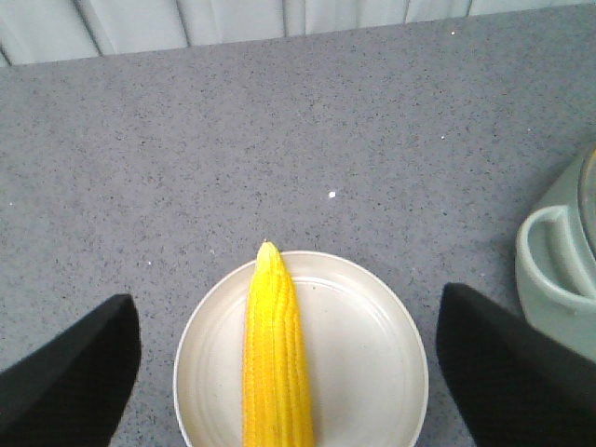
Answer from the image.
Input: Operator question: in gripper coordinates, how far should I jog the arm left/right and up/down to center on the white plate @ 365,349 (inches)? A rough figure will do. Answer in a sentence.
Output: In the gripper frame, pointing the fingers straight at the white plate @ 365,349 calls for a shift of 3 inches right and 7 inches down.
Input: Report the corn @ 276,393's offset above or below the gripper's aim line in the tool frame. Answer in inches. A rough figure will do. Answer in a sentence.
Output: For the arm to point straight at the corn @ 276,393, its up/down shift in the gripper's own frame is 7 inches down.
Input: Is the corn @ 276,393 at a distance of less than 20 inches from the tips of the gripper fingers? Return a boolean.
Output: True
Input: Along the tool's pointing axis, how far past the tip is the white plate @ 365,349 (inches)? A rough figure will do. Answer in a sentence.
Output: The along-axis distance from the fingertips to the white plate @ 365,349 works out to 8 inches.
